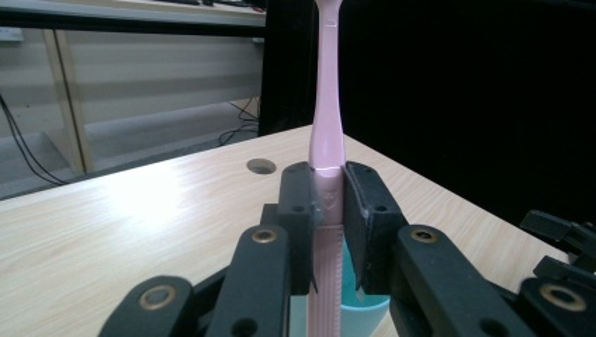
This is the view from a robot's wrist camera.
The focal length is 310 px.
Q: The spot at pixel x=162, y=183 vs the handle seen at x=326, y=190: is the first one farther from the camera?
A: yep
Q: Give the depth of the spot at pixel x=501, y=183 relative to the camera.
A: The spot at pixel x=501, y=183 sits about 33.8 inches away.
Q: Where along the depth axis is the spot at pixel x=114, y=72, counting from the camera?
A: 49.2 inches, roughly.
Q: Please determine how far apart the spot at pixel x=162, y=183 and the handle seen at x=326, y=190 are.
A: About 14.8 inches apart.
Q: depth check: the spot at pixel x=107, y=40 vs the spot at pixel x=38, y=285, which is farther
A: The spot at pixel x=107, y=40 sits farther back.
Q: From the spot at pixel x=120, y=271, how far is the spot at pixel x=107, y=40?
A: I get 47.5 inches.
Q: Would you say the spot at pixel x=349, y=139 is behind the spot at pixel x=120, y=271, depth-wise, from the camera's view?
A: yep
